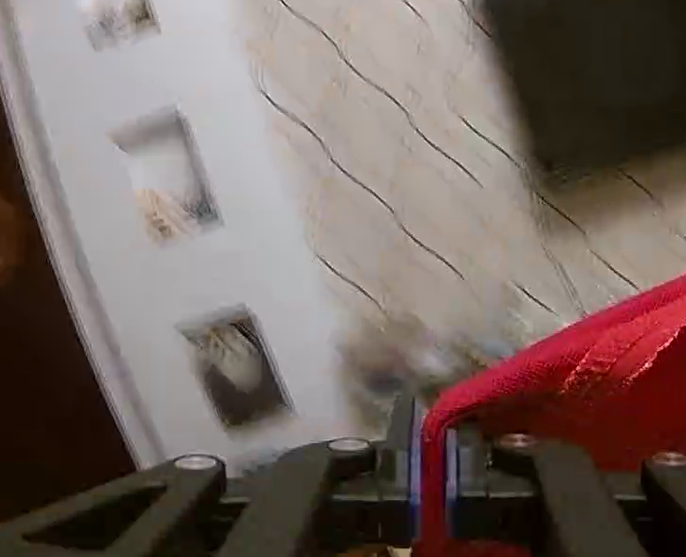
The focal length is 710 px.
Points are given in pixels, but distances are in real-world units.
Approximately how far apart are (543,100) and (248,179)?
0.890m

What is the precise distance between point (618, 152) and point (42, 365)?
6.457ft

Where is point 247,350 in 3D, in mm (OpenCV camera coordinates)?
(-294, 220, 2136)

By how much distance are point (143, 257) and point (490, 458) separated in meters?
2.142

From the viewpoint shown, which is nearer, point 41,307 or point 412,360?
point 412,360

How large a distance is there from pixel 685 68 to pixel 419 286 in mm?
1023

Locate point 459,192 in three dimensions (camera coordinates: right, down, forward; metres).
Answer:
(0.342, -0.253, 2.040)

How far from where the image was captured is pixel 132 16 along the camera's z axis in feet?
6.658

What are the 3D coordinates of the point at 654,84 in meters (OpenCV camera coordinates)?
(0.881, -0.551, 1.814)

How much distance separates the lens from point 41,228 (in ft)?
7.124

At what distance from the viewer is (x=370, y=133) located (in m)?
2.035

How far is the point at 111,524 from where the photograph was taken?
8.7 centimetres

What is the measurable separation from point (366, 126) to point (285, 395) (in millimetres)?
847

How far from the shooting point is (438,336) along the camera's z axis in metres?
1.984

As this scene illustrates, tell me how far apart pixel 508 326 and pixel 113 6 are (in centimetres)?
157.3

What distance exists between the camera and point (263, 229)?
2090mm

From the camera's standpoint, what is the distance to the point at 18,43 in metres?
2.081

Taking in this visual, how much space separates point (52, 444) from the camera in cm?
229.4

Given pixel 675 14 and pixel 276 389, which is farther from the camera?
pixel 276 389

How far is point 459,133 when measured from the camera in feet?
6.600
